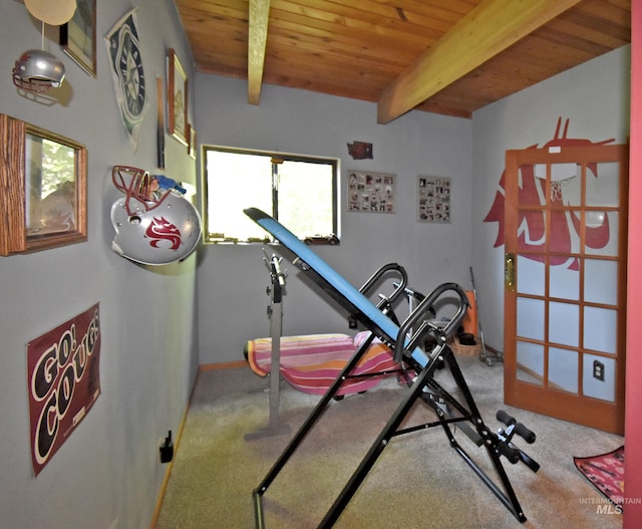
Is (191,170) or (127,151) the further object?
(191,170)

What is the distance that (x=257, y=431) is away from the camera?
215 cm

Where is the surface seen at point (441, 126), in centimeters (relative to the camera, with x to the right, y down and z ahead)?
(140, -159, 373)

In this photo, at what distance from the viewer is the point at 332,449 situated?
1.98 meters

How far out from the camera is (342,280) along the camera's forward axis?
1212mm

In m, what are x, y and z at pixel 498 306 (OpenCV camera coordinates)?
(1.91, 0.45, 3.48)

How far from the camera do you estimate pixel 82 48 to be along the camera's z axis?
85cm

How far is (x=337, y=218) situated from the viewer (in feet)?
11.2

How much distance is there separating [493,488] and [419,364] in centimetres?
81

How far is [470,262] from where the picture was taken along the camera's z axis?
12.8 feet

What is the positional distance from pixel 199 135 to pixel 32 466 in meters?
2.86

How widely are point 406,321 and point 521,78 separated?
3.00 m

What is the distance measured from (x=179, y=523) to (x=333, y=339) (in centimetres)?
169

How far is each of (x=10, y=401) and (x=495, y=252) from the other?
3889 mm

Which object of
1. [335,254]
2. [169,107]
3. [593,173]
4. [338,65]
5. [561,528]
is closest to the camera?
[561,528]

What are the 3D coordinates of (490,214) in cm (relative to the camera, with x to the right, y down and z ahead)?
(189, -56, 360)

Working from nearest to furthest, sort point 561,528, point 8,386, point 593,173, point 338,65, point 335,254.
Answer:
point 8,386 → point 561,528 → point 593,173 → point 338,65 → point 335,254

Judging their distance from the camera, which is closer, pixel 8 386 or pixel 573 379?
pixel 8 386

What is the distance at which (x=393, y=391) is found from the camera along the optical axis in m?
2.71

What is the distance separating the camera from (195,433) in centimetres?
212

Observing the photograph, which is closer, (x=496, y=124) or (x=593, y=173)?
(x=593, y=173)

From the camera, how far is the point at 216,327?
310cm

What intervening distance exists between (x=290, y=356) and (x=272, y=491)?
3.39 feet
